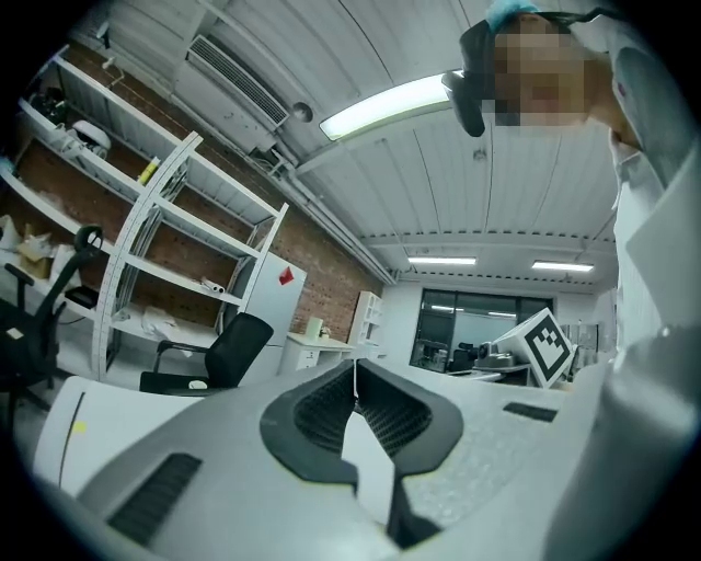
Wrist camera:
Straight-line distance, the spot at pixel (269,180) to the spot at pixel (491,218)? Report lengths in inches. About 123.8 inches.
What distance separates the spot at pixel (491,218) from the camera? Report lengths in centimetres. Around 190.5 centimetres.
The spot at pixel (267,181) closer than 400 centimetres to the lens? yep
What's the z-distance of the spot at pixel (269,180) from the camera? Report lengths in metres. Maybe 1.922 metres.
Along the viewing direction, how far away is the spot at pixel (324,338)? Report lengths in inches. Roughly 110.6 inches from the viewpoint.
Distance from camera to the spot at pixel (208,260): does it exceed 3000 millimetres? nope
